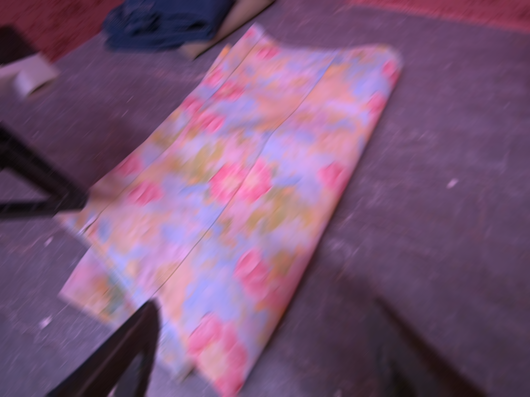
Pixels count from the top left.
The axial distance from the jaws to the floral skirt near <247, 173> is sixteen centimetres.
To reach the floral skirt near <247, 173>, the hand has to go left.
